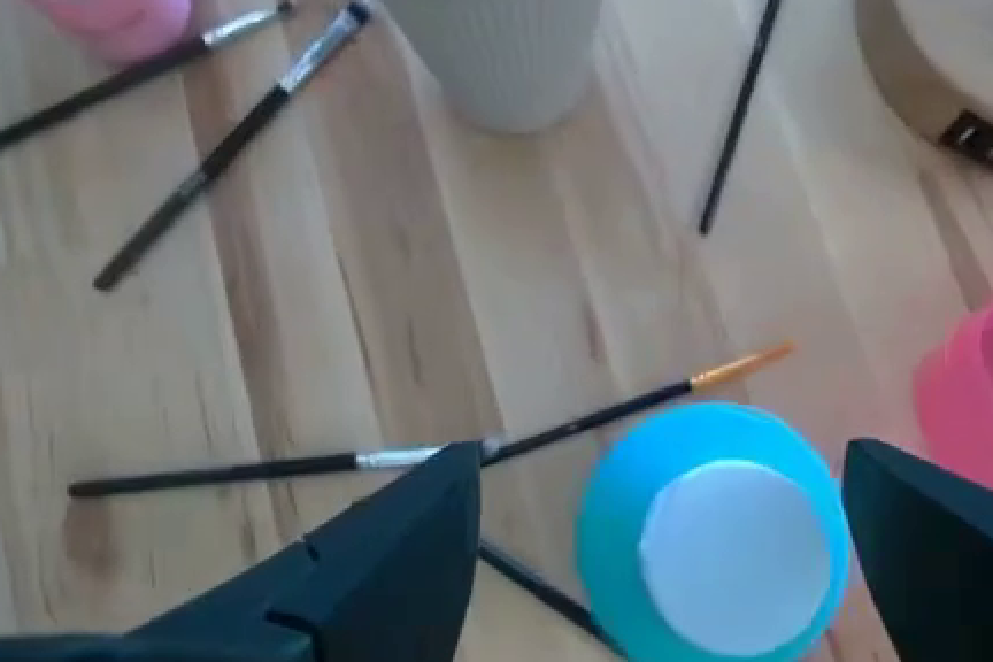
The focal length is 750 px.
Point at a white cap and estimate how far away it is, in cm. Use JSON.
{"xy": [736, 548], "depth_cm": 10.6}
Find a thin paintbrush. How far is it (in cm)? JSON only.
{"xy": [226, 33], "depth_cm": 30.0}
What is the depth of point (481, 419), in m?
0.273
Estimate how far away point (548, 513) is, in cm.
26.6
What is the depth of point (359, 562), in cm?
6.8
